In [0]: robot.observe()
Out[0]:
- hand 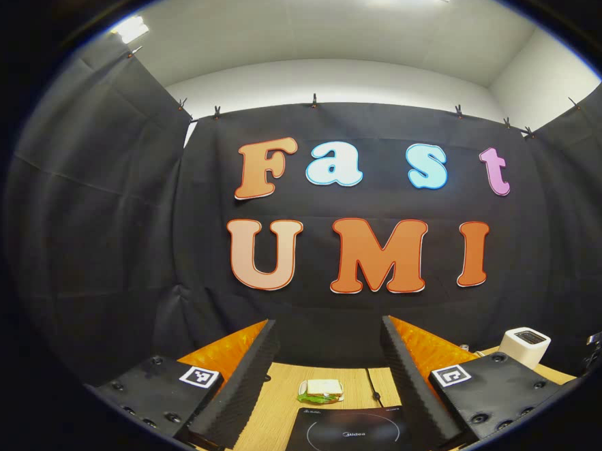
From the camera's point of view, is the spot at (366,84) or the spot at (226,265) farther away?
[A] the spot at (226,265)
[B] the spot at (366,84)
B
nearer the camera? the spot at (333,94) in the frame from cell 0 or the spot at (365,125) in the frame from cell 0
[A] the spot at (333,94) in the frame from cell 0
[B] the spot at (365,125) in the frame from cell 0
B
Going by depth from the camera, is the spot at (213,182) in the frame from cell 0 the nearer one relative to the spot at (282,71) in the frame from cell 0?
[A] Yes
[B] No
A
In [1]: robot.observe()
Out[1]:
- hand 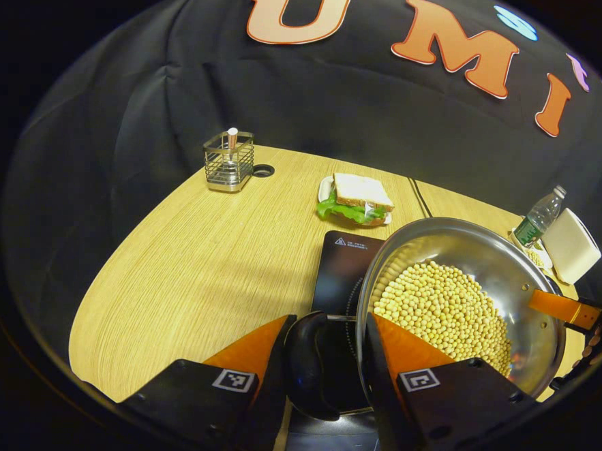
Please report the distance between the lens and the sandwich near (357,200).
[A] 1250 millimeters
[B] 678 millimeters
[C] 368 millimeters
C
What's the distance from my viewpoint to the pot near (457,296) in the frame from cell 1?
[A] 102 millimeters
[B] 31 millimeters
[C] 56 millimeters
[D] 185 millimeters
D
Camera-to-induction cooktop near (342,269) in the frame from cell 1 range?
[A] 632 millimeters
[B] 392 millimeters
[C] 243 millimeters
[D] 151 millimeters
C
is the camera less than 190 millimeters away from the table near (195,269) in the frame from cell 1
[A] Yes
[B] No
B
